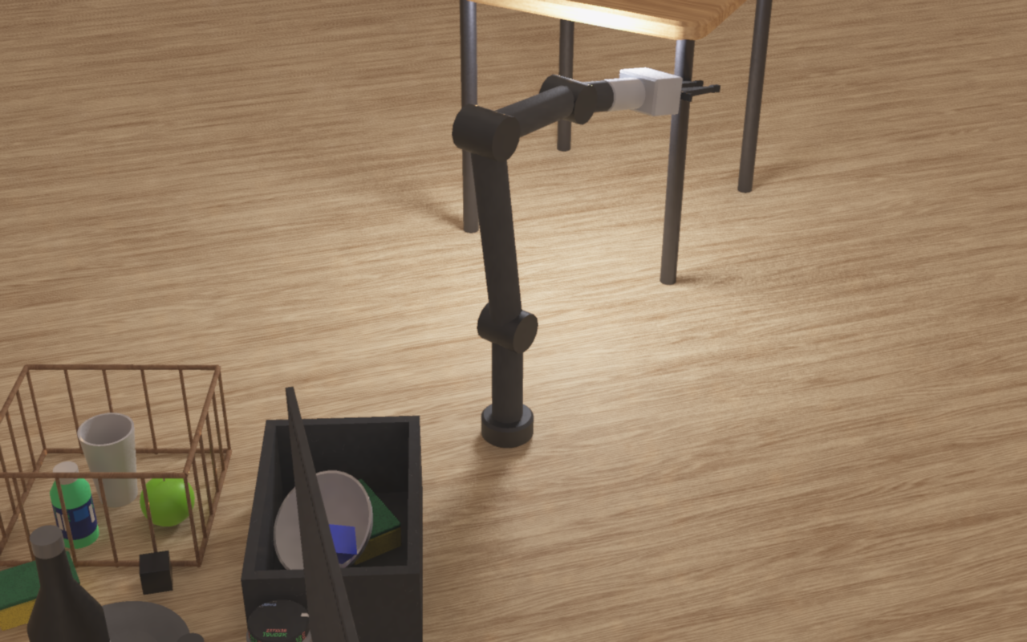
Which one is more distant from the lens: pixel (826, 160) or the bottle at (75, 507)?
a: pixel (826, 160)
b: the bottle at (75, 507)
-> a
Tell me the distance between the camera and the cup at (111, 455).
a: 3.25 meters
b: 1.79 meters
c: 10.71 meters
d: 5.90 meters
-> b
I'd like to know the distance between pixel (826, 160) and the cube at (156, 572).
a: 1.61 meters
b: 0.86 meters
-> a
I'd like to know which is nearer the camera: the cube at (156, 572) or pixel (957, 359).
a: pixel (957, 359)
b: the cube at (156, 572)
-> b
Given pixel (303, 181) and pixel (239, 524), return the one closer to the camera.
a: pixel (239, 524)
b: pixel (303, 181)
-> a
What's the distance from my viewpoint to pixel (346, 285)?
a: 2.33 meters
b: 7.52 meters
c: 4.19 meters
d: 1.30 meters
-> a
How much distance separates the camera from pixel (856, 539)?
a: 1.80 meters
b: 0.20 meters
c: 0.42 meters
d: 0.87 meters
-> a
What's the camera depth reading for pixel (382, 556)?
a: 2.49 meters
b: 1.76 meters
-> b
